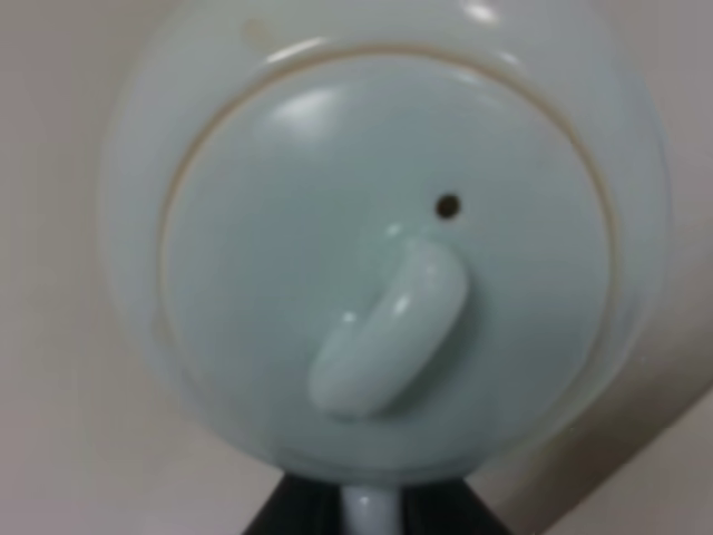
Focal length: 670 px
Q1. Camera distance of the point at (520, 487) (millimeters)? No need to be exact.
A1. 344

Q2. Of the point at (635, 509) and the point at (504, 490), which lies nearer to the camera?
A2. point at (635, 509)

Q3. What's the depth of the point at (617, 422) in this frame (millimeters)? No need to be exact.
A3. 341

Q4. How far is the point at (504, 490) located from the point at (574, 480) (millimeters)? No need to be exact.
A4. 37

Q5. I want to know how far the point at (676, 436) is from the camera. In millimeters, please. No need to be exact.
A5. 313

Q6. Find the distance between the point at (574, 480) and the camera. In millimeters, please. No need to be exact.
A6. 331

